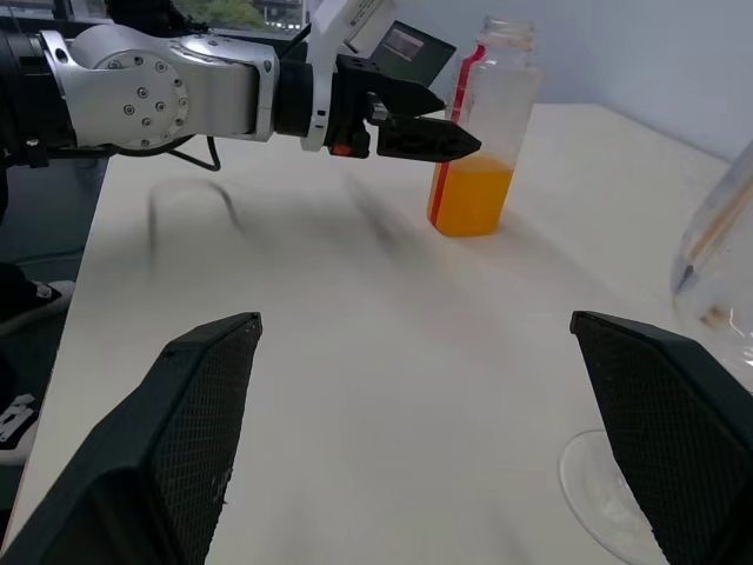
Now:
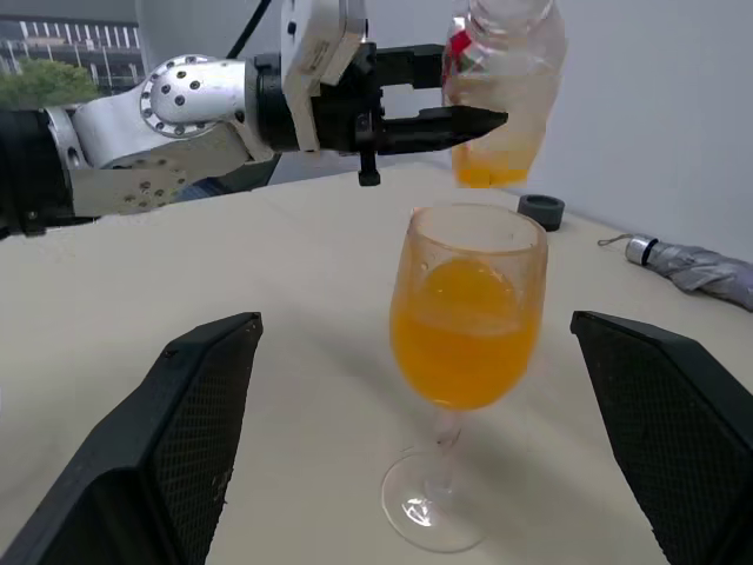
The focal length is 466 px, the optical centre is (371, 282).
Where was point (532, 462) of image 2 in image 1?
hidden
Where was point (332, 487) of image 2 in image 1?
[422, 469]
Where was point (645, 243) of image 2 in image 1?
out of view
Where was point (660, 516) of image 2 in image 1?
on the gripper
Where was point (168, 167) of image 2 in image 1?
moved
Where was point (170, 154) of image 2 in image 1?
moved
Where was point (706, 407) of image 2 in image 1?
on the gripper
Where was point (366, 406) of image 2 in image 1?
[478, 379]
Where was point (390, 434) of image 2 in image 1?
[502, 422]
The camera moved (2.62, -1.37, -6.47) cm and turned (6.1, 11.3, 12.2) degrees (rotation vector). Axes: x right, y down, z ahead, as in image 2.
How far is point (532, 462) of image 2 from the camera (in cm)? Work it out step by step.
Same point in image 1: hidden, so can't triangulate
Estimated depth ≈ 30.3 cm
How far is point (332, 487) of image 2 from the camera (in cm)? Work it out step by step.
Same point in image 1: (422, 469)
Lens distortion: small
Corrected for the turn = (422, 469) rotated by (-6.1, -11.3, -12.2) degrees = (376, 521)
Disparity in x = 376 - 332 = 44 px
Pixels from centre = 376 - 371 = 5 px
Depth = (focal length * move right - pixels from centre * move ahead) / disparity = (466 * 2.62 - 5 * (-6.47)) / 44 = (1220.92 - (-32.35)) / 44 = 1253.27 / 44 = 28.5 cm
